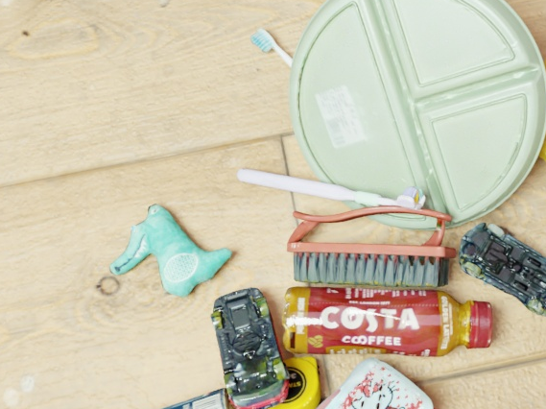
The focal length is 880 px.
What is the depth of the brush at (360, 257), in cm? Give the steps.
Edge pixels: (286, 249), (454, 249)
Actual size across the line of sight ≈ 14.4 cm
Size in the image = 454 − 286 = 168 px
Distance = focal length × actual size / size in the image = 880 × 14.4 / 168 = 75.4 cm
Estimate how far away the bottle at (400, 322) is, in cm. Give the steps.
Edge pixels: (283, 319), (493, 324)
Actual size across the line of sight ≈ 17.9 cm
Size in the image = √((493 − 283)² + (324 − 319)²) = 210 px
Distance = focal length × actual size / size in the image = 880 × 17.9 / 210 = 75.0 cm
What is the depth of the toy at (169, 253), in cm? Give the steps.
Edge pixels: (132, 227), (211, 278)
Actual size across the line of sight ≈ 8.4 cm
Size in the image = √((211 − 132)² + (278 − 227)²) = 94 px
Distance = focal length × actual size / size in the image = 880 × 8.4 / 94 = 78.6 cm
